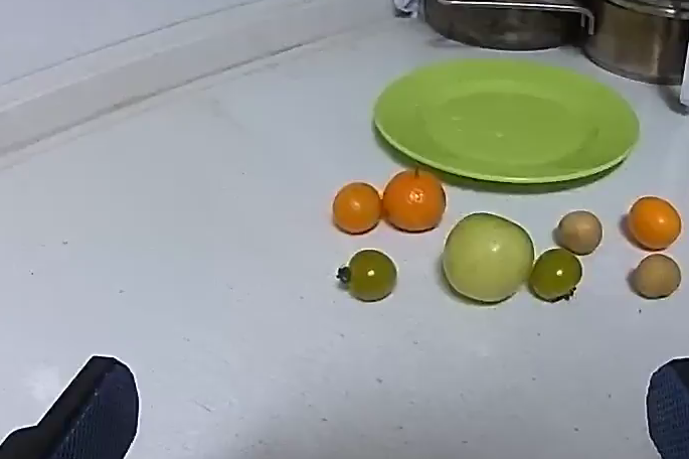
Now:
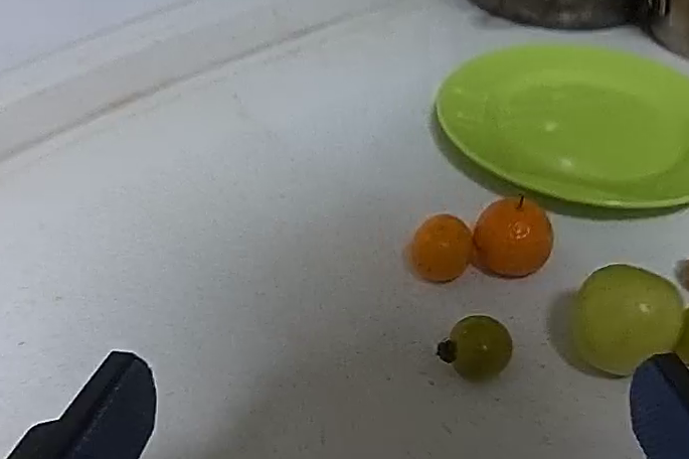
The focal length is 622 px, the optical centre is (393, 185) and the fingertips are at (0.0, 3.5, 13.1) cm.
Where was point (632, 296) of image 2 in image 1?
[483, 235]
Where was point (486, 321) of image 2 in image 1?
[376, 254]
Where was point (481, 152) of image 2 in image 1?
[402, 141]
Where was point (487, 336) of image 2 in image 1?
[375, 265]
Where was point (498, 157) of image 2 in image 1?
[417, 145]
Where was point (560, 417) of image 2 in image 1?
[430, 330]
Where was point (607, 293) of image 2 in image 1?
[464, 233]
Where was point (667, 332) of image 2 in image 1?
[514, 266]
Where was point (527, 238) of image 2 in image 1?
[422, 200]
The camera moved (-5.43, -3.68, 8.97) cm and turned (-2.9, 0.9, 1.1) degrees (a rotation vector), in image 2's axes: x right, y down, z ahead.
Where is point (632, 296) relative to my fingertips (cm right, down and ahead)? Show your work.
Same point in image 1: (483, 235)
Lens distortion: too large to triangulate
Depth ≈ 24.0 cm
Right of the camera ≈ 9.9 cm
Down from the camera ≈ 4.6 cm
Offset = (right, down, depth) - fingertips = (9.9, 4.6, 24.0) - (0.0, 3.5, 13.1) = (9.9, 1.1, 10.9) cm
If I closed now, would that point be between the fingertips? no
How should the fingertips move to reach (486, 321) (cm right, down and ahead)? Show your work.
Same point in image 1: (376, 254)
Lens distortion: small
Without the rotation = (376, 254) rotated by (2.9, -0.9, -1.1) degrees = (367, 223)
Shift in x = 367 - 486 = -119 px
Pixels from centre = 367 - 393 = -26 px
Depth = (focal length · move right - pixels from centre · move ahead) / shift = (622 · (-5.43) - (-26) · 8.97) / (-119) = (-3377.46 - (-233.22)) / (-119) = -3144.24 / (-119) = 26.4 cm
Right of the camera ≈ 4.1 cm
Down from the camera ≈ 5.9 cm
Offset = (right, down, depth) - fingertips = (4.1, 5.9, 26.4) - (0.0, 3.5, 13.1) = (4.1, 2.4, 13.3) cm
If I closed now, would that point be between the fingertips? no
